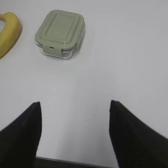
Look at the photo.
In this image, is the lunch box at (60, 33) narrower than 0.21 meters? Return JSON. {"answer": true}
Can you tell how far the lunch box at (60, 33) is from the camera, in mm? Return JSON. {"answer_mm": 425}
